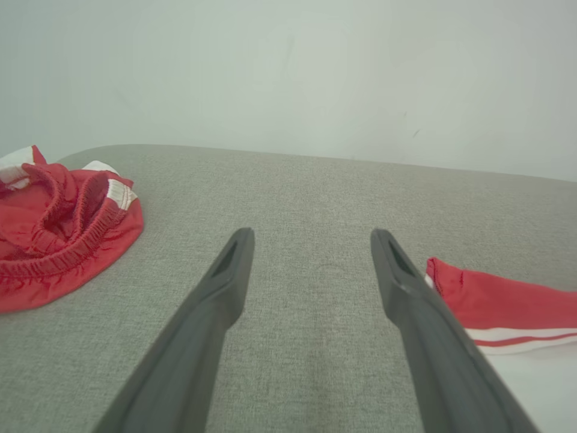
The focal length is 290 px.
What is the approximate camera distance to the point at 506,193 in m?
0.355

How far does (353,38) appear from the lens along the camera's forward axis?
0.500 metres

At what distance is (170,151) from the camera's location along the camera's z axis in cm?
42.1

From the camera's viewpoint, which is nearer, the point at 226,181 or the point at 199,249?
the point at 199,249

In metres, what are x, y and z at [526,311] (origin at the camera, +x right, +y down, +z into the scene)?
(0.171, 0.068, 0.194)

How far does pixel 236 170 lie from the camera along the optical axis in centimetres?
36.3

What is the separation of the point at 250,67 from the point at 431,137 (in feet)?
1.237

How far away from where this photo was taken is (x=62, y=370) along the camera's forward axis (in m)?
0.163

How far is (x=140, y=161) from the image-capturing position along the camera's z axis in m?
0.384

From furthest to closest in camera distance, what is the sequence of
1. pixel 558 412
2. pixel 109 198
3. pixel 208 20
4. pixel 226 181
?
pixel 208 20 > pixel 226 181 > pixel 109 198 > pixel 558 412

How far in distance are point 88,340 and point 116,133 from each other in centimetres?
53.7

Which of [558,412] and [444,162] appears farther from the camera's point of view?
[444,162]

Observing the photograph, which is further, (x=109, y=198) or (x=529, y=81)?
(x=529, y=81)

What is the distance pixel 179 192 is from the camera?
31.2cm

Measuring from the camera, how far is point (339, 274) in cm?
22.0

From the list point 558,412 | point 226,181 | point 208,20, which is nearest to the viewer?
point 558,412

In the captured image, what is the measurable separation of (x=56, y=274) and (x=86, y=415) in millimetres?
102

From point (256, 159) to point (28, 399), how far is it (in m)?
0.322

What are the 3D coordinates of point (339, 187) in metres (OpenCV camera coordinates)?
(0.059, -0.033, 0.333)

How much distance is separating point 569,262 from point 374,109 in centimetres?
41.0

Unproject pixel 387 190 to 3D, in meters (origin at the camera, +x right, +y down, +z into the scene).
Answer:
(0.115, -0.030, 0.335)

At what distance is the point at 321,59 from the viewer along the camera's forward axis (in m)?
0.519

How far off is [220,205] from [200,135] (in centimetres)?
35.9
